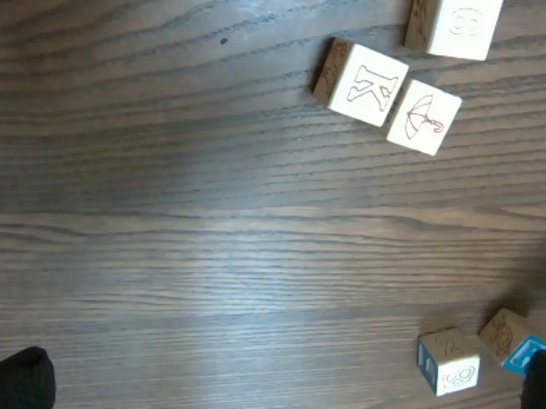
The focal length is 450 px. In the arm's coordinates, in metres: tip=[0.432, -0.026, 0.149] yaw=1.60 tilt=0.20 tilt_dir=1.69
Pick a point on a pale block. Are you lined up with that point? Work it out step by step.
Pale block: at (358, 84)
Spot straight below the gripper: (222, 155)
Error right in the picture ≈ 0.059 m
Error up in the picture ≈ 0.039 m
Picture right, in the arm's axes = (cos(yaw), sin(yaw)) = (cos(1.60), sin(1.60)) = (-0.029, 1.000)
Picture up, in the arm's axes = (-sin(yaw), cos(yaw)) = (-1.000, -0.029)
Move = error right × picture right + error up × picture up = 0.059 × (-0.029, 1.000) + 0.039 × (-1.000, -0.029) = (-0.041, 0.058) m
New position = tip + move = (0.432, -0.026) + (-0.041, 0.058) = (0.391, 0.032) m
Distance to move = √((-0.041)² + 0.058²) = 0.071 m
Lined up (within 0.02 m)? 0.071 ≥ 0.02, so no
